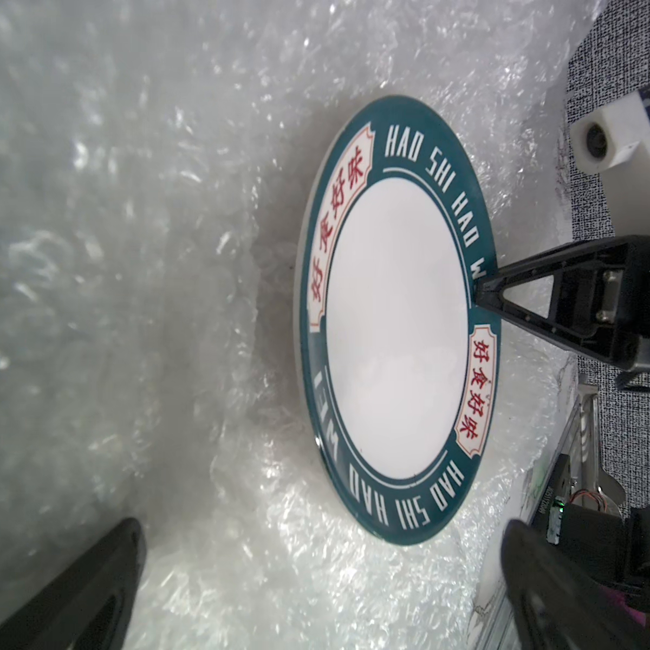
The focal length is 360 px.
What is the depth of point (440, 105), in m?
0.204
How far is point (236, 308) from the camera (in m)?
0.112
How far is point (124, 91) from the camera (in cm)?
8.6
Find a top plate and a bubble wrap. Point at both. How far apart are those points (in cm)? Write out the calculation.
Top plate: at (395, 337), depth ≈ 16.8 cm
Bubble wrap: at (52, 168), depth ≈ 7.7 cm
Difference in the image plane ≈ 10.1 cm
Depth difference = 16.8 - 7.7 = 9.1 cm
Total distance = √(difference in the image plane² + depth difference²) = √(10.1² + 9.1²) = 13.6 cm
